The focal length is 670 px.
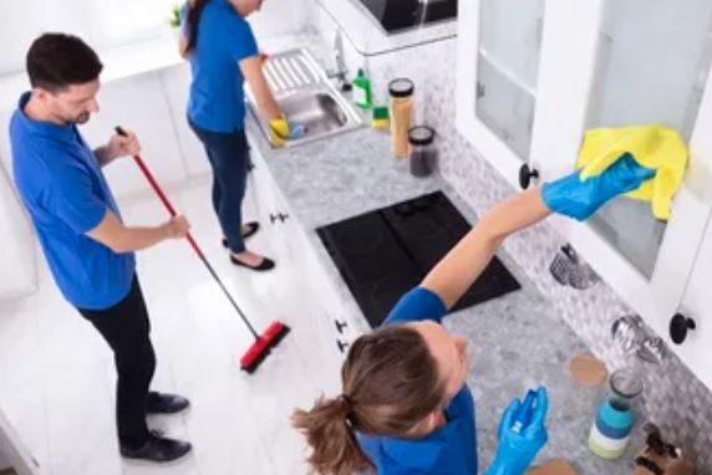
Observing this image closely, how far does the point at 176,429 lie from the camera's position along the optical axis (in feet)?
9.13

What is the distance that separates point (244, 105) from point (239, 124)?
0.09 meters

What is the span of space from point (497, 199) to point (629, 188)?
1.13 meters

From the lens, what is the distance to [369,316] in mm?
2025

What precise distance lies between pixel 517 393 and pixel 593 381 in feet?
0.67

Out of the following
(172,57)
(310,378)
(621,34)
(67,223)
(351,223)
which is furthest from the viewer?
(172,57)

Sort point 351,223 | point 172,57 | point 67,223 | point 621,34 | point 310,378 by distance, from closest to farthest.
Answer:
1. point 621,34
2. point 67,223
3. point 351,223
4. point 310,378
5. point 172,57

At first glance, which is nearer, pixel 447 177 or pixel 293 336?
pixel 447 177

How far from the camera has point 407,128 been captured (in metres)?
2.61

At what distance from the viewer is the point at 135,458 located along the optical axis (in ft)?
8.71

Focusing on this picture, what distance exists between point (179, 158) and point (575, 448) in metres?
3.06

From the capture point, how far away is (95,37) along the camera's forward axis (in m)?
3.83

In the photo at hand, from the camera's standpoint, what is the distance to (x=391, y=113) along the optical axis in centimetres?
266

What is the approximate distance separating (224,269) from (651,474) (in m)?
2.49

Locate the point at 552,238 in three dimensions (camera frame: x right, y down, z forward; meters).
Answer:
(0.56, 0.00, 1.92)

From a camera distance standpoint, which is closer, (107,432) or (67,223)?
(67,223)

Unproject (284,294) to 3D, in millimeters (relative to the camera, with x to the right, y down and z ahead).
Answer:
(-360, 286, 3375)

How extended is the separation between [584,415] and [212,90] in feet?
6.34

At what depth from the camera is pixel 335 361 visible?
2720 mm

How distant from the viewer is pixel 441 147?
2.54 meters

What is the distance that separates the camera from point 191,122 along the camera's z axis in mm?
3010

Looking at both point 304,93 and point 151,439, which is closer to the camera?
point 151,439

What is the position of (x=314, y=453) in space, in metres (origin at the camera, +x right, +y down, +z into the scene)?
(-0.08, 0.41, 1.25)
